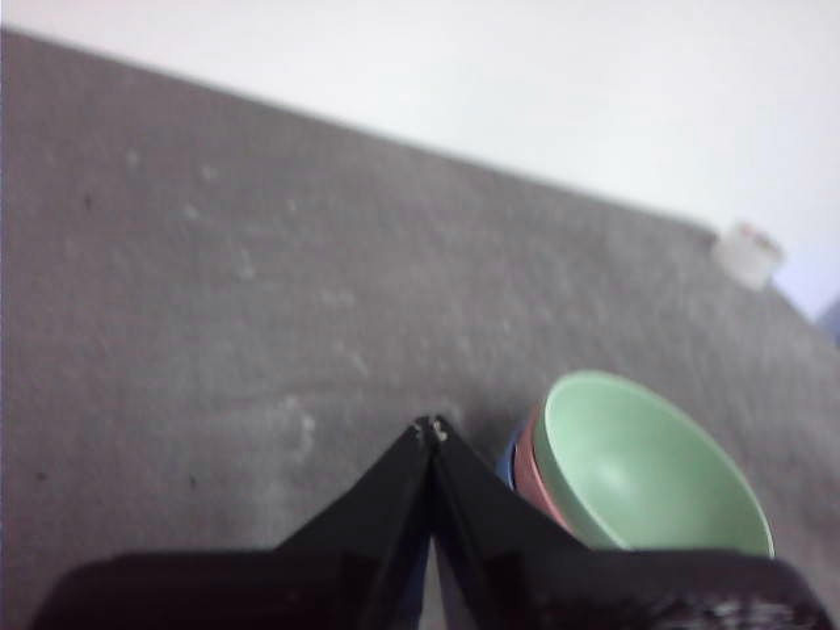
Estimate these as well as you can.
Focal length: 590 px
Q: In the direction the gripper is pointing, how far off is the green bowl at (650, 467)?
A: 23.7 cm ahead.
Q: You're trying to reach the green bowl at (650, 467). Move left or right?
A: My answer: right.
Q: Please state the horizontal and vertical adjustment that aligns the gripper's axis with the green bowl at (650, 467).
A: Go 15.3 cm to the right and 17.2 cm down.
